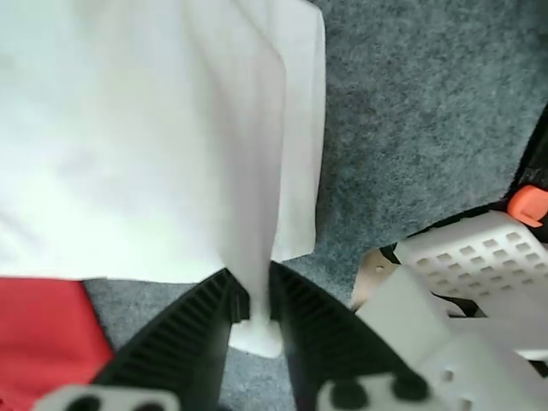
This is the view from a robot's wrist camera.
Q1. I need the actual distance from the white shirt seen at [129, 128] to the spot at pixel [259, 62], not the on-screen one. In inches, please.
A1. 2.3 inches

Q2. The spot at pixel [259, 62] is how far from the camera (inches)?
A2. 5.7 inches

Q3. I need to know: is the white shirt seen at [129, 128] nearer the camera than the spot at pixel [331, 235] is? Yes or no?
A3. Yes

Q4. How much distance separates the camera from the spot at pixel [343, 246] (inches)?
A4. 7.6 inches

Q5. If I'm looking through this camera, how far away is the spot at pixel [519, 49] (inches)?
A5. 6.2 inches

